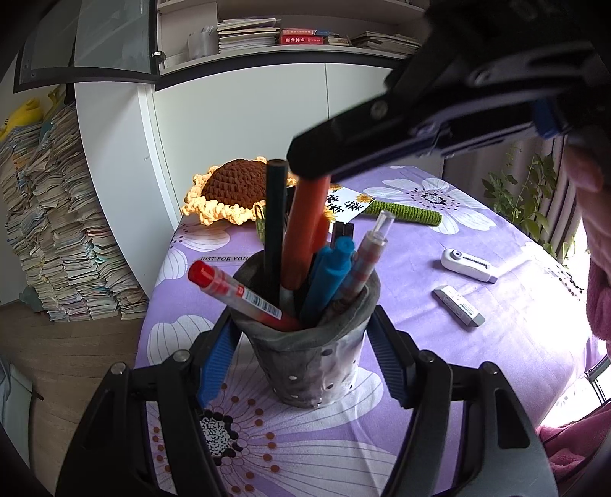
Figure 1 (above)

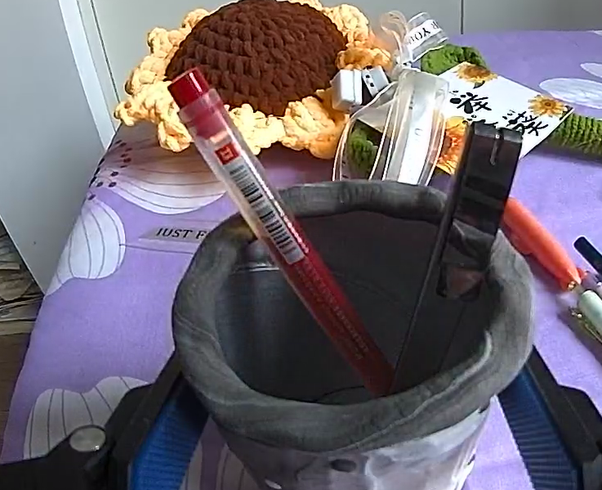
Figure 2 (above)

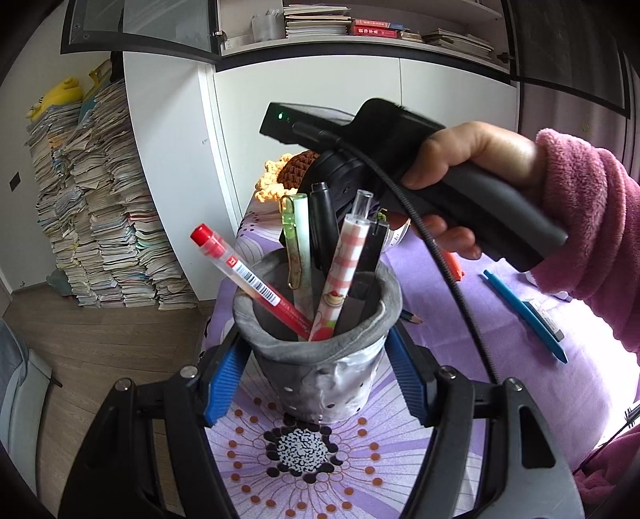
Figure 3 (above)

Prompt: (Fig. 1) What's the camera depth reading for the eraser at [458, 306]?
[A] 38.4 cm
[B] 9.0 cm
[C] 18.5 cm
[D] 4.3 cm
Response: C

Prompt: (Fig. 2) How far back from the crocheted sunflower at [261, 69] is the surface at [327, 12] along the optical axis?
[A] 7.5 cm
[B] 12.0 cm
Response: A

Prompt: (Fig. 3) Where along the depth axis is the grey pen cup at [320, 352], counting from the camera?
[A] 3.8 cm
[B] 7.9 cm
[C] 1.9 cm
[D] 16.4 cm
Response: B

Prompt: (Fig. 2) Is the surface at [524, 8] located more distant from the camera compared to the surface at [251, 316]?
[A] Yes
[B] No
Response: A

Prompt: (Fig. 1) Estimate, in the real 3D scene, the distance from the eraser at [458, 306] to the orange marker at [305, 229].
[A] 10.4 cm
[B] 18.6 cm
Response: B

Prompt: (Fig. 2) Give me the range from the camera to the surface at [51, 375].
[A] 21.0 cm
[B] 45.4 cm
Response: A

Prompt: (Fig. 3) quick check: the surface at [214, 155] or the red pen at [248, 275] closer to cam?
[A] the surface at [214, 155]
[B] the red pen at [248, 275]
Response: B

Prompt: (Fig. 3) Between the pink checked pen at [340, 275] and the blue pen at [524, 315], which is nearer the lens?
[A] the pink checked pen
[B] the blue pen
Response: A

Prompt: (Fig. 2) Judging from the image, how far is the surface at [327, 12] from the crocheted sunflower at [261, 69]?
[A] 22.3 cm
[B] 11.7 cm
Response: B

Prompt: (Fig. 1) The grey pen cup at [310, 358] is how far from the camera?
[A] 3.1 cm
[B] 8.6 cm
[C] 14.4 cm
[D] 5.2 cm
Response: B

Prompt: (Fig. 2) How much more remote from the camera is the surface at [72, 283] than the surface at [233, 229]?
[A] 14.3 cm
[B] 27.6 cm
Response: A

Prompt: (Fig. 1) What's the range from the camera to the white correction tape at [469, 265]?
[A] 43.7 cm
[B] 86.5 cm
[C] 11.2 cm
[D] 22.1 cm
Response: D

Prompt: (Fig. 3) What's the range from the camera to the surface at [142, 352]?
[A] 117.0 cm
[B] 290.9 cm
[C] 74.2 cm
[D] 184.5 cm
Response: C

